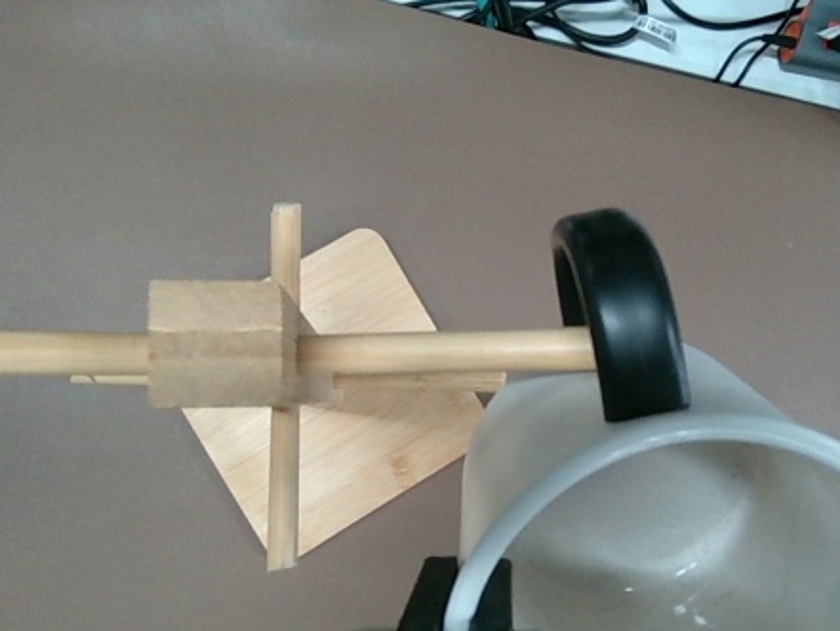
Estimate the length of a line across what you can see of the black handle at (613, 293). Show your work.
Actual size ≈ 4.0 cm
Edge pixels: (595, 210), (641, 418)
Size in the image = √((641 - 595)² + (418 - 210)²) = 213 px
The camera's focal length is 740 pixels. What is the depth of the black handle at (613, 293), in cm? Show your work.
Depth = focal length · actual size / size in the image = 740 · 4.0 / 213 = 13.9 cm
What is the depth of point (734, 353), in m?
0.53
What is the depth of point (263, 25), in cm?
48.3
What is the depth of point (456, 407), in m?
0.48
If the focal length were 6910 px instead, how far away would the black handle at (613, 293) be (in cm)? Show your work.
Depth = focal length · actual size / size in the image = 6910 · 4.0 / 213 = 129.8 cm
